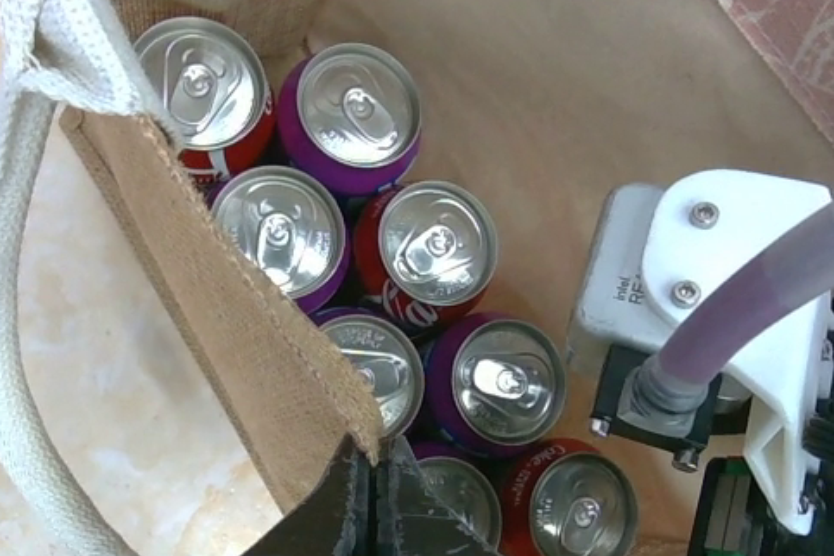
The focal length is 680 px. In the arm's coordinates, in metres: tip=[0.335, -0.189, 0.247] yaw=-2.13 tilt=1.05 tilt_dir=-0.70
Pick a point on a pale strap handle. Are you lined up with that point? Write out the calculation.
Pale strap handle: at (66, 49)
Going straight down, the gripper lands at: (287, 469)
Error right in the picture ~ -0.062 m
Error up in the picture ~ 0.066 m
Picture right, in the arm's axes = (cos(yaw), sin(yaw)) = (cos(-2.13), sin(-2.13)) = (-0.531, -0.848)
Picture up, in the arm's axes = (-sin(yaw), cos(yaw)) = (0.848, -0.531)
Move = error right * picture right + error up * picture up = -0.062 * (-0.531, -0.848) + 0.066 * (0.848, -0.531) = (0.089, 0.018) m
Target = tip + move = (0.335, -0.189) + (0.089, 0.018) = (0.424, -0.171) m
Distance to move = sqrt(0.089**2 + 0.018**2) = 0.091 m
Lined up (within 0.02 m)? 0.091 >= 0.02, so no
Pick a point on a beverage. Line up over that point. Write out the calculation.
Beverage: at (209, 78)
Going straight down, the gripper lands at: (287, 469)
Error right in the picture ~ -0.044 m
Error up in the picture ~ 0.146 m
Picture right, in the arm's axes = (cos(yaw), sin(yaw)) = (cos(-2.13), sin(-2.13)) = (-0.531, -0.848)
Picture up, in the arm's axes = (-sin(yaw), cos(yaw)) = (0.848, -0.531)
Move = error right * picture right + error up * picture up = -0.044 * (-0.531, -0.848) + 0.146 * (0.848, -0.531) = (0.147, -0.040) m
Target = tip + move = (0.335, -0.189) + (0.147, -0.040) = (0.482, -0.229) m
Distance to move = sqrt(0.147**2 + (-0.040)**2) = 0.152 m
Lined up to begin with (within 0.02 m)? 0.152 >= 0.02, so no
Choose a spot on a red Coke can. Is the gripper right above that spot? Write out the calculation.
Red Coke can: at (423, 235)
Going straight down, the gripper lands at: (287, 469)
Error right in the picture ~ 0.043 m
Error up in the picture ~ 0.093 m
Picture right, in the arm's axes = (cos(yaw), sin(yaw)) = (cos(-2.13), sin(-2.13)) = (-0.531, -0.848)
Picture up, in the arm's axes = (-sin(yaw), cos(yaw)) = (0.848, -0.531)
Move = error right * picture right + error up * picture up = 0.043 * (-0.531, -0.848) + 0.093 * (0.848, -0.531) = (0.056, -0.086) m
Target = tip + move = (0.335, -0.189) + (0.056, -0.086) = (0.391, -0.275) m
Distance to move = sqrt(0.056**2 + (-0.086)**2) = 0.103 m
Lined up (within 0.02 m)? 0.103 >= 0.02, so no
